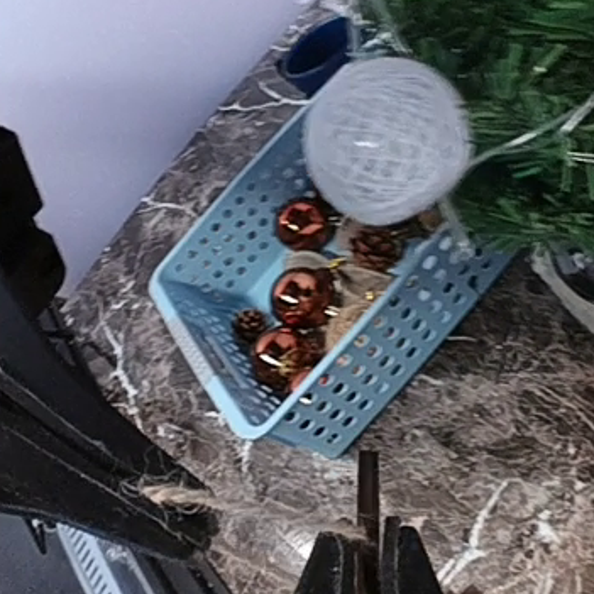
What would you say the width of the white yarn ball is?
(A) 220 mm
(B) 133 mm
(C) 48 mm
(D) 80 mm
C
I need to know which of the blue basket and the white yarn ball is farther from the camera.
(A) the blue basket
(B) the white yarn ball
A
